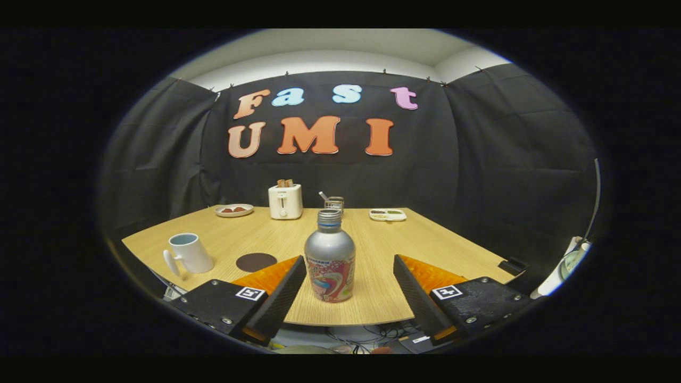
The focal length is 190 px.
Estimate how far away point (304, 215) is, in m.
0.751
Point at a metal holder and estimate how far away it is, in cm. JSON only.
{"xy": [334, 203], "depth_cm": 71.1}
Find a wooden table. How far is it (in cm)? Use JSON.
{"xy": [404, 244], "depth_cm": 41.1}
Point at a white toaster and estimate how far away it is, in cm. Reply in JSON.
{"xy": [285, 200], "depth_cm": 64.1}
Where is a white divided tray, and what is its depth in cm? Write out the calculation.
Position in the image: (388, 214)
Edges: (368, 215), (406, 215)
Apparent span = 406 - 368 = 38 px
Real span ≈ 14.9 cm
Distance from the camera = focal length × real span / apparent span = 190 × 14.9 / 38 = 74.5 cm
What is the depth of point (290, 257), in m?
0.332
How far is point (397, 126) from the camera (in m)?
0.901
